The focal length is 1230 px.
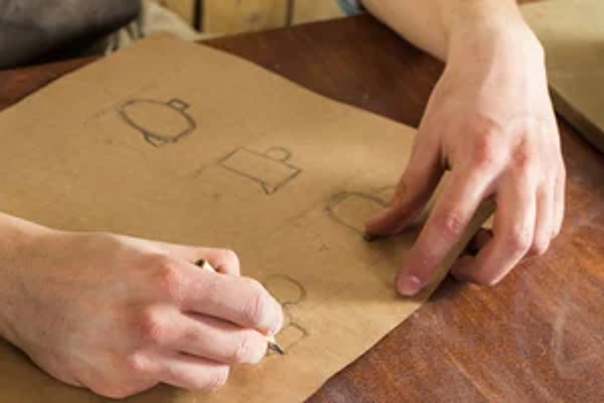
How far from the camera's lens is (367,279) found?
38.1 inches

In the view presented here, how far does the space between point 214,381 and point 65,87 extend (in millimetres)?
439

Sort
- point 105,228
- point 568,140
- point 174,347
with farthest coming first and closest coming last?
point 568,140, point 105,228, point 174,347

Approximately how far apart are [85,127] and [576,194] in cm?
45

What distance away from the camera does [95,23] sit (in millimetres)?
1429

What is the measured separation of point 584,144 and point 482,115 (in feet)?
0.61

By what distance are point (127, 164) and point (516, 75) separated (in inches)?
13.7

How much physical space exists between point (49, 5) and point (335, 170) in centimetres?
46

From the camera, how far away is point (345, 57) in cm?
129

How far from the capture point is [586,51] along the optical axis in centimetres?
129

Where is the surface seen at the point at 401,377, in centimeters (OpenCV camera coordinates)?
(7, 13, 88)

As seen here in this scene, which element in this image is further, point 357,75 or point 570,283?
point 357,75

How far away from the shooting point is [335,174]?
108cm

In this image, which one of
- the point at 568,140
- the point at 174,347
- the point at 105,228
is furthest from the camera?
the point at 568,140

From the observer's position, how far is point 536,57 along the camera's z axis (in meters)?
1.12

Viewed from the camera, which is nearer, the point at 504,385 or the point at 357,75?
the point at 504,385

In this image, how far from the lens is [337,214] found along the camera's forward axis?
1.03 meters

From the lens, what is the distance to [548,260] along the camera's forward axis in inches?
40.0

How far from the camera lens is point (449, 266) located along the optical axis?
98 centimetres

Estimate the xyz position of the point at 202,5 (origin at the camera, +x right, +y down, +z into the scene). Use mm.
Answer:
(-163, -322, 2049)

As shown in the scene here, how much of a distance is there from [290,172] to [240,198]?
61 millimetres

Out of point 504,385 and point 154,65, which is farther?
point 154,65

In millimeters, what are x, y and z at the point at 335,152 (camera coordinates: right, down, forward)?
(30, -44, 1112)
